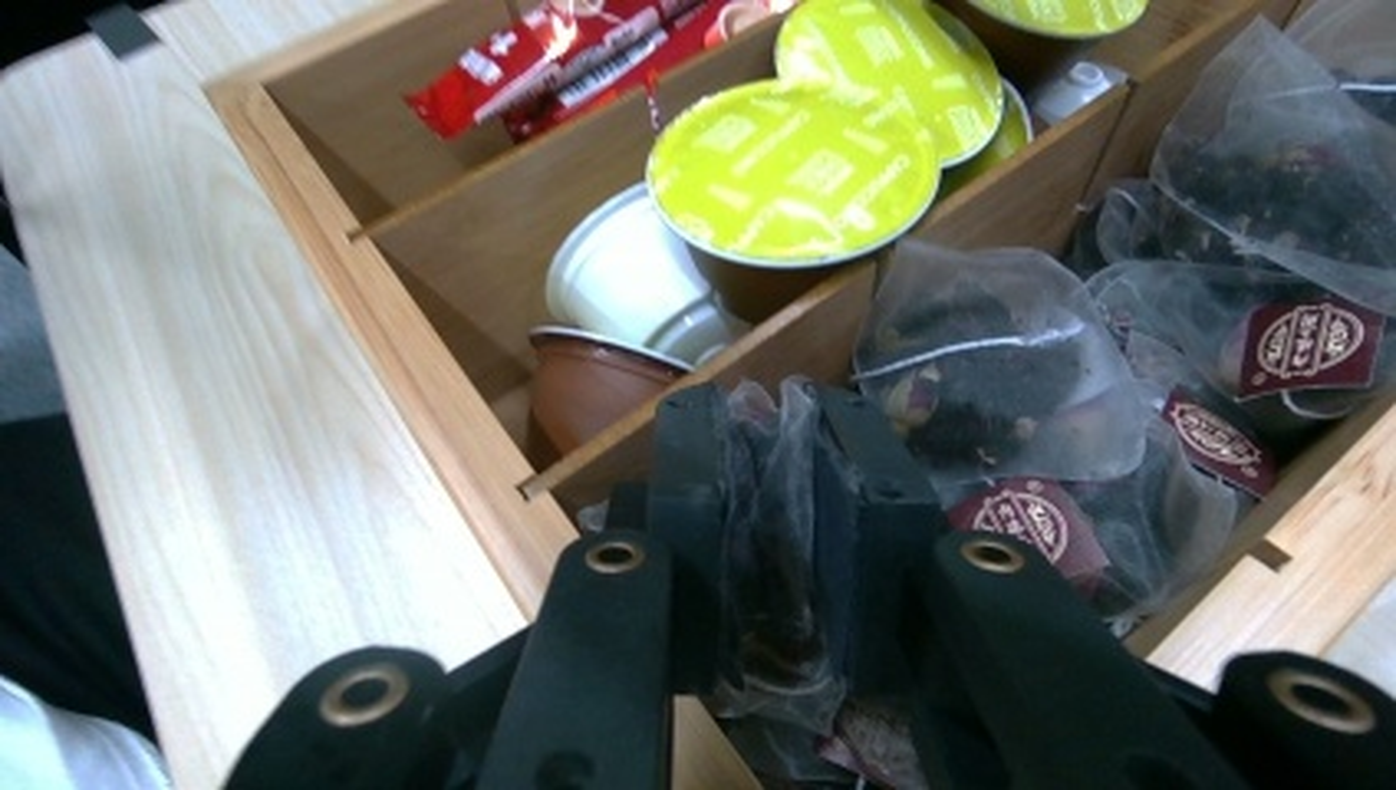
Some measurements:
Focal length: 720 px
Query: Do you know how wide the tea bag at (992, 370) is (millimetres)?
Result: 45 millimeters
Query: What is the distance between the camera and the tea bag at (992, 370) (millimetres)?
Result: 127 millimeters
